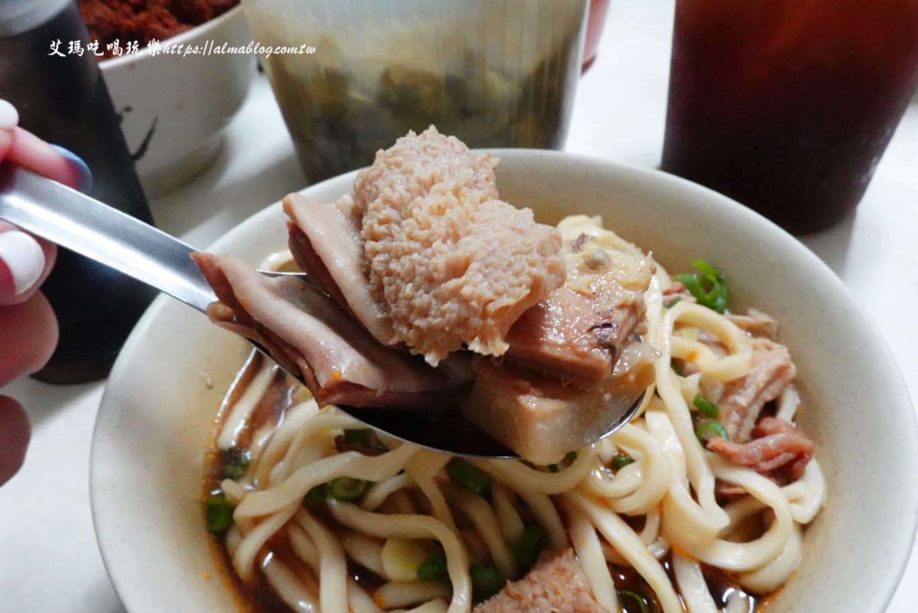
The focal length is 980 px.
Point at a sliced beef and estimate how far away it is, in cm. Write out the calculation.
Pixel: (320, 339)
Opposite edges: (193, 256), (451, 397)
Span in pixels = sqrt((451 - 193)^2 + (397 - 256)^2) = 294 px
Real span: about 5.1 cm
Depth = focal length * real span / span in pixels = 980 * 5.1 / 294 = 17.0 cm
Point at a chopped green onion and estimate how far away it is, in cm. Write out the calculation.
Pixel: (706, 286)
Opposite edges: (691, 263), (726, 307)
Span in pixels = sqrt((726 - 691)^2 + (307 - 263)^2) = 56 px
Real span: about 1.3 cm
Depth = focal length * real span / span in pixels = 980 * 1.3 / 56 = 22.8 cm
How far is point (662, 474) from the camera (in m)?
0.192
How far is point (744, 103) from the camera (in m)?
0.238
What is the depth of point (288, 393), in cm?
22.7
